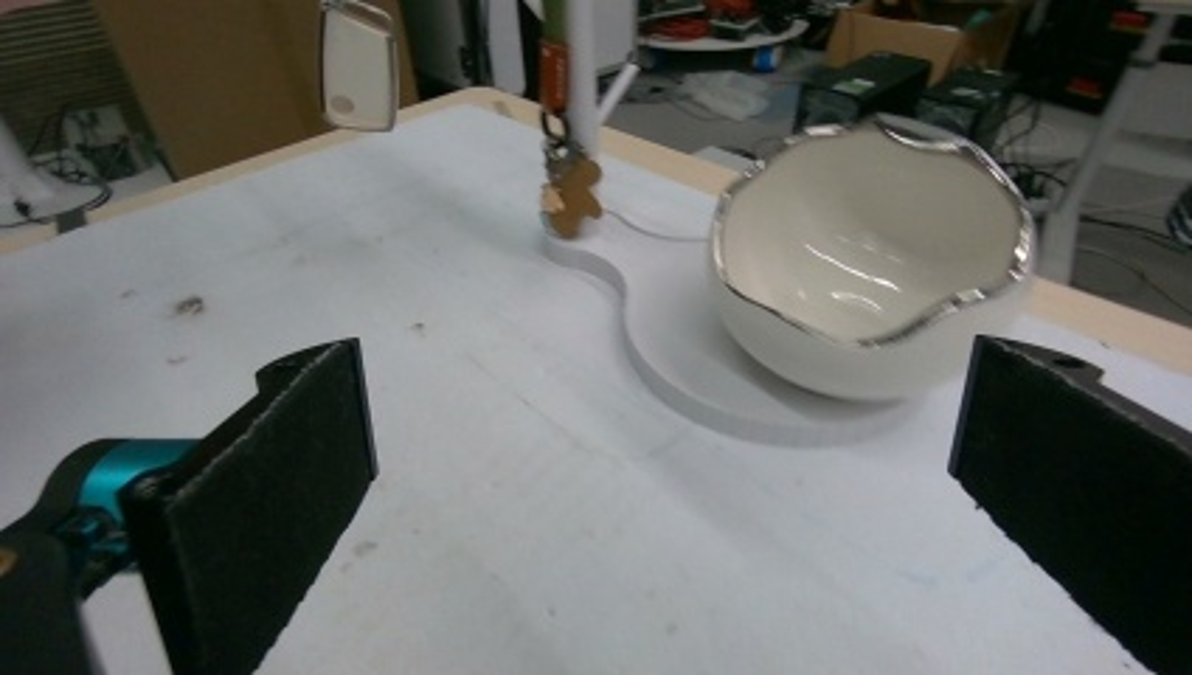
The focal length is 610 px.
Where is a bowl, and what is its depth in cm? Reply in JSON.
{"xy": [870, 265], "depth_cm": 31.7}
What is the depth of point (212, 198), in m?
0.50
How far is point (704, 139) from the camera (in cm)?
215.7
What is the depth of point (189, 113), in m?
1.55
